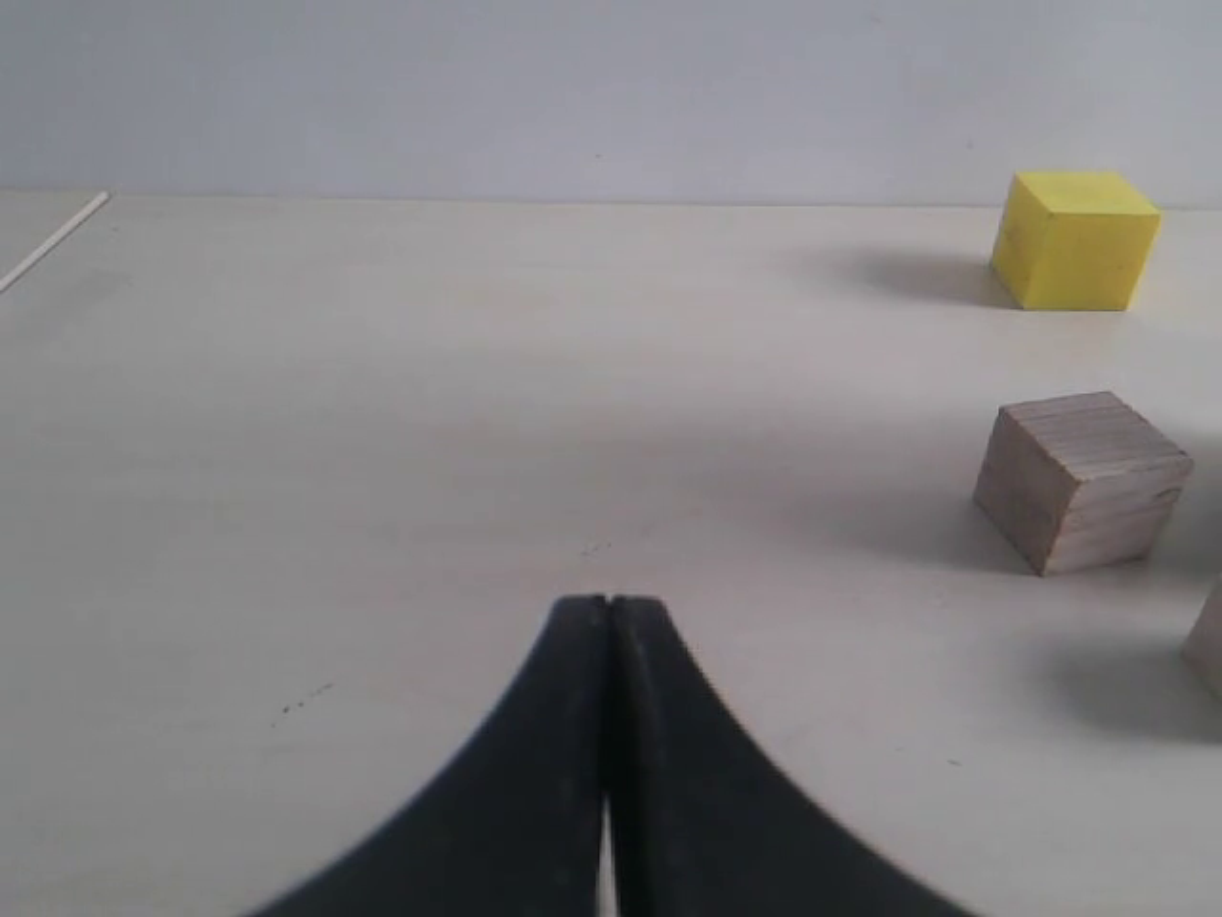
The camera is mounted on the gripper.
With +z pointing forward from the camera, does the yellow cube seen at <1075, 237> have the lesser z coordinate compared with the plywood cube seen at <1079, 482>? Answer: No
Moving the yellow cube seen at <1075, 237> away from the photo's centre by pushing: which side is the pusher on, left or right? Answer: Left
Scanning this photo from bottom to top, which of the yellow cube seen at <1075, 237> or the plywood cube seen at <1079, 482> do you reach last? Answer: The yellow cube
In photo terms, if a rope tied to the plywood cube seen at <1079, 482> is pulled leftwards, does the plywood cube seen at <1079, 482> move away from the centre or toward the centre? Answer: Toward the centre
